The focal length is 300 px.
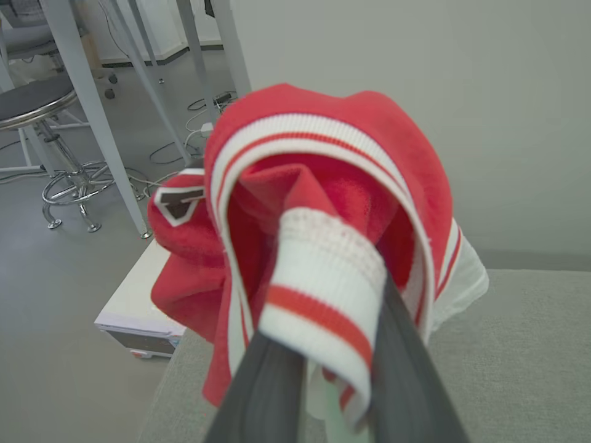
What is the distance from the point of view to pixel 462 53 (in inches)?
14.35

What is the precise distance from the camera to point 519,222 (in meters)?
0.530

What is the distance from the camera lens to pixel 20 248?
1.163 meters

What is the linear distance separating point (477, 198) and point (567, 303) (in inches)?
9.82

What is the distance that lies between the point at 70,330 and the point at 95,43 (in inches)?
102.04

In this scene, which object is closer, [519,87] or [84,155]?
[519,87]

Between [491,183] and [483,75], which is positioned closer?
[483,75]

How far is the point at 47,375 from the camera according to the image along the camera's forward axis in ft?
2.586

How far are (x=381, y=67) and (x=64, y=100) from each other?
91.4 centimetres

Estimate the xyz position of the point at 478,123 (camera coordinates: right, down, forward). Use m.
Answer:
(0.277, -0.148, 0.424)

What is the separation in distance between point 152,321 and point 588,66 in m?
0.826

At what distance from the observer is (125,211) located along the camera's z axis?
1.202 meters

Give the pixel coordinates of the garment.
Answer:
[361,203]

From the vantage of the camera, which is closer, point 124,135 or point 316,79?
point 316,79

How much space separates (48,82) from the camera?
0.963m

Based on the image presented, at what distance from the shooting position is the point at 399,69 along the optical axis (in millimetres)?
402

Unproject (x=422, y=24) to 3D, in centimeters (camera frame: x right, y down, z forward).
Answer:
(16.0, -25.0, 35.4)

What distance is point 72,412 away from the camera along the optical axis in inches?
28.05
